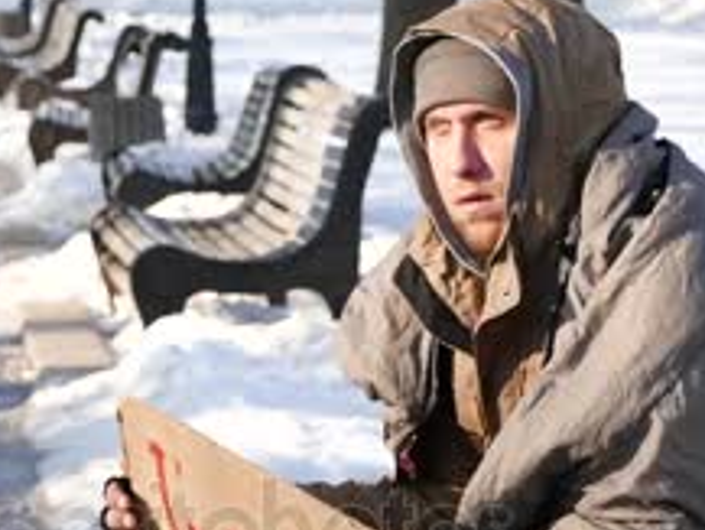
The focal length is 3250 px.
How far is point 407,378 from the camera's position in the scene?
4906 mm

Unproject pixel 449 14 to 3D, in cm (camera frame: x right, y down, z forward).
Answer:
(14, -35, 456)

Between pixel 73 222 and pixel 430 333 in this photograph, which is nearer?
pixel 430 333

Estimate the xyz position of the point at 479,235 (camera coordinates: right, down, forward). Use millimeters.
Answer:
(179, -41, 4606)

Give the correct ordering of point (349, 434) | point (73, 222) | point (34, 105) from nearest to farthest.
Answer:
point (349, 434) < point (73, 222) < point (34, 105)

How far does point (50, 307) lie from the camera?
40.7ft

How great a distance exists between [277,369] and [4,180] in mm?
9024

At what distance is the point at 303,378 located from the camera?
9930mm

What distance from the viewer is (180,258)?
36.6 ft

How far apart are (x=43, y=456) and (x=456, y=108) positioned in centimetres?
518

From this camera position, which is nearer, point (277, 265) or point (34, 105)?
point (277, 265)

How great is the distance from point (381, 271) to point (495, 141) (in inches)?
17.3

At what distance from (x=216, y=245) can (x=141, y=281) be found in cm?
74

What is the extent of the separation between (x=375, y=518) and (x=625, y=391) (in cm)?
92

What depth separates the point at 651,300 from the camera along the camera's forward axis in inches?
164

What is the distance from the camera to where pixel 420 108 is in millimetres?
4617

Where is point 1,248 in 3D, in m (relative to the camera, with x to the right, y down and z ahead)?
(-1.62, -0.08, 14.98)

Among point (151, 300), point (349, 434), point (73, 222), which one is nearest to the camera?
point (349, 434)

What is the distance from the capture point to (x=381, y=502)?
16.5 feet

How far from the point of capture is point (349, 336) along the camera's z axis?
16.3 ft

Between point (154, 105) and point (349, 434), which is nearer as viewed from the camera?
point (349, 434)

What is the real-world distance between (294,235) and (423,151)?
6.79 metres

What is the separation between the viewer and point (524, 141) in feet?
14.6
